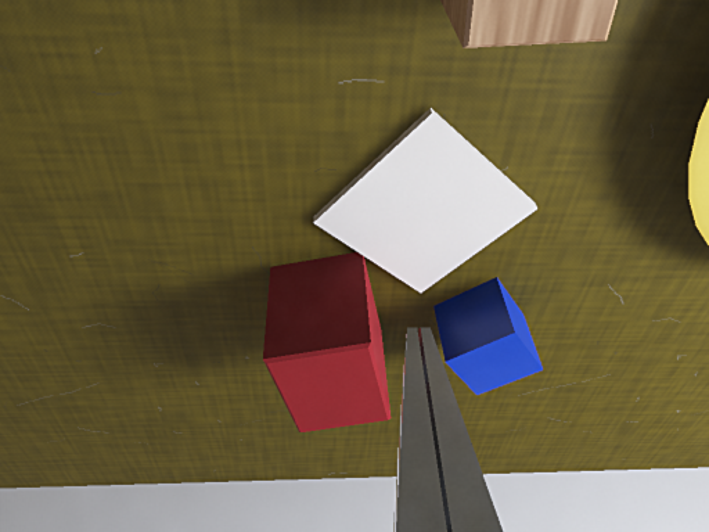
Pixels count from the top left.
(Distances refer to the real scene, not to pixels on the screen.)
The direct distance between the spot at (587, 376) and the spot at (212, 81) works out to 25.2 centimeters.
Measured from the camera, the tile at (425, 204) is 21.7 centimeters away.
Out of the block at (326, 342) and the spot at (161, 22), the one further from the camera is the block at (326, 342).
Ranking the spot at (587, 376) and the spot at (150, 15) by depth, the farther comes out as the spot at (587, 376).
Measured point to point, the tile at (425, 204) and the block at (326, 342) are 6.6 centimeters apart.
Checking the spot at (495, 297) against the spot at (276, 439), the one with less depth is the spot at (495, 297).
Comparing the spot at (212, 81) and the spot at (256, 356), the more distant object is the spot at (256, 356).
